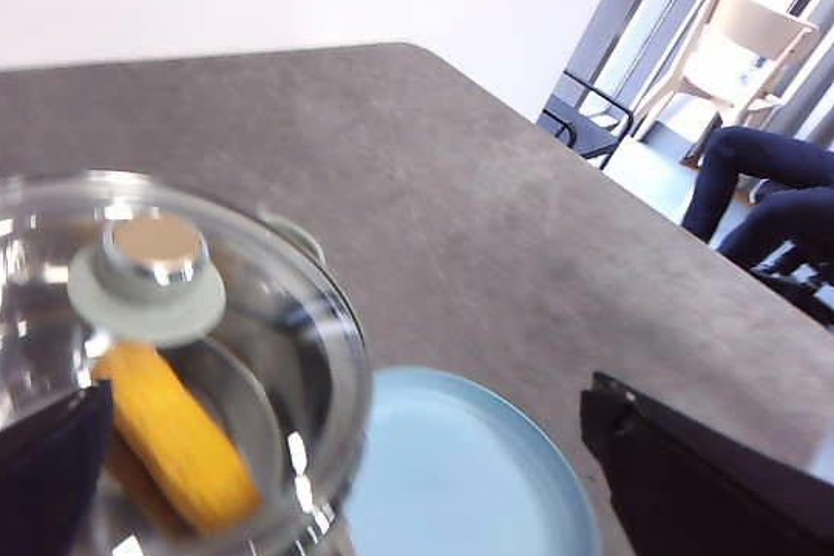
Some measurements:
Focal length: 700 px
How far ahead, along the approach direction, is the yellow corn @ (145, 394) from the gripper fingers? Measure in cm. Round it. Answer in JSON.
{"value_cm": 21}
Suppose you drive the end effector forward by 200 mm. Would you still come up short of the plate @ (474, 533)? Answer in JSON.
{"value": true}
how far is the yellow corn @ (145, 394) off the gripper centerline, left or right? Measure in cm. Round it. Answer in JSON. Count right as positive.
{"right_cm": -11}
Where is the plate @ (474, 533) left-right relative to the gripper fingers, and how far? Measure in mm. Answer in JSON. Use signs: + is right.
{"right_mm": 82}
